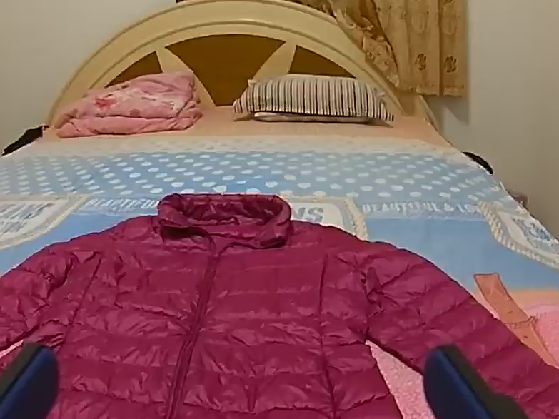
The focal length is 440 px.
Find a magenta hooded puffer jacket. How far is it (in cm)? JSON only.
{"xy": [223, 416], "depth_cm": 36.5}
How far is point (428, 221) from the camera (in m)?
0.786
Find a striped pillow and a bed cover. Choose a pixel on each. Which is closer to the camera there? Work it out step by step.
Striped pillow: at (311, 97), depth ≈ 167.7 cm
Bed cover: at (398, 184), depth ≈ 99.3 cm
Compare the depths: 99.3 < 167.7
Closer to the camera: bed cover
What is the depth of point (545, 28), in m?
1.593
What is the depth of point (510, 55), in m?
1.727
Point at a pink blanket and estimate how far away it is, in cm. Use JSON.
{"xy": [156, 101], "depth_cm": 168.2}
